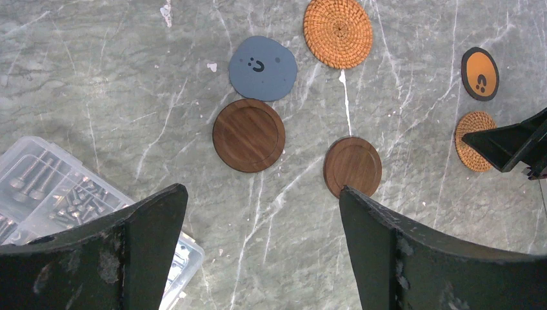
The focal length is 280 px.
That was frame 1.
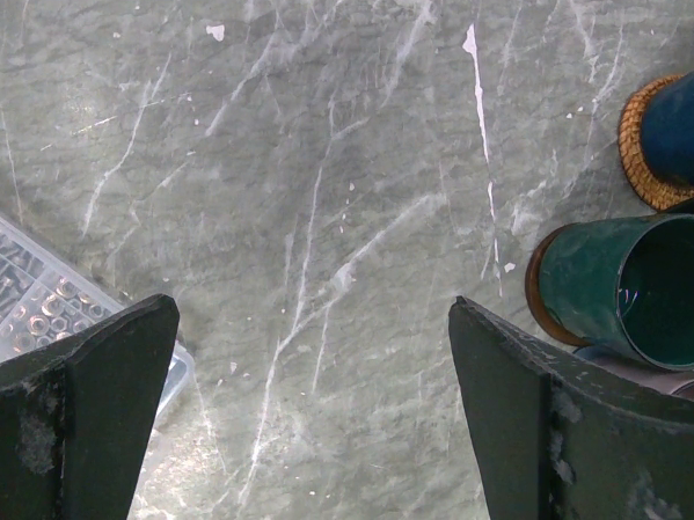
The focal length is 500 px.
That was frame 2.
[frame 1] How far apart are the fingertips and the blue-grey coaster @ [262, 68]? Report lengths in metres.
0.242
